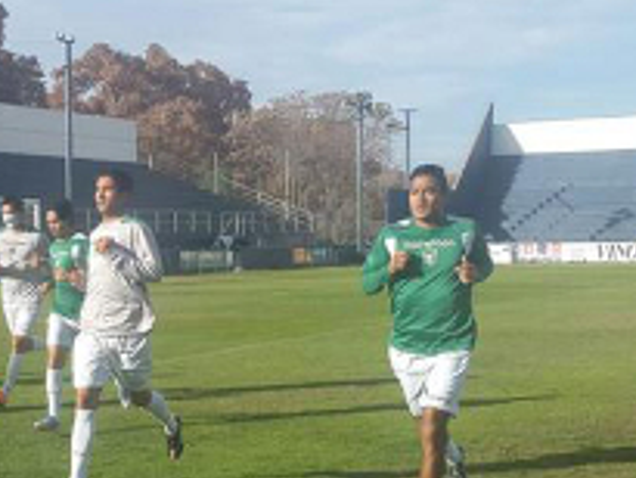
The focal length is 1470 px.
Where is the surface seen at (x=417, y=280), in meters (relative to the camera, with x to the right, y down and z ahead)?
(0.52, 0.23, 7.85)

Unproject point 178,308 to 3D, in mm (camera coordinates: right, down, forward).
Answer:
(-3078, 1537, 32201)

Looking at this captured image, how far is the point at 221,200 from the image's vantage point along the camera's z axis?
7601 centimetres

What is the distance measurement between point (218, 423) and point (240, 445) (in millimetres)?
1330

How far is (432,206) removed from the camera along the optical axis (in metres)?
7.86

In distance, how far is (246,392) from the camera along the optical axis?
14931mm

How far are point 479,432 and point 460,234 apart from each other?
175 inches

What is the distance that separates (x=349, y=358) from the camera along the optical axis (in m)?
18.9

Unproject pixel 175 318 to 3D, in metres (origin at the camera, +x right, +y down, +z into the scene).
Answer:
(-2.78, 1.54, 28.48)

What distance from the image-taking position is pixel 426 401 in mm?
7688

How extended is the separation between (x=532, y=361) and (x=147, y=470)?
364 inches

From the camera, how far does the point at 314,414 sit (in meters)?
13.1

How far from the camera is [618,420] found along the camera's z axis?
41.5 feet

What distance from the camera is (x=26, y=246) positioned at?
13.2 m

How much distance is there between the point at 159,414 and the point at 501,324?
1639 cm

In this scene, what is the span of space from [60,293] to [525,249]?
64801mm

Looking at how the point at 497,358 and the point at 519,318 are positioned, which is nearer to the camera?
the point at 497,358

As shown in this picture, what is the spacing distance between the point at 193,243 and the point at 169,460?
189 ft

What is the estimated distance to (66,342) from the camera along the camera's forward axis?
12.5 metres
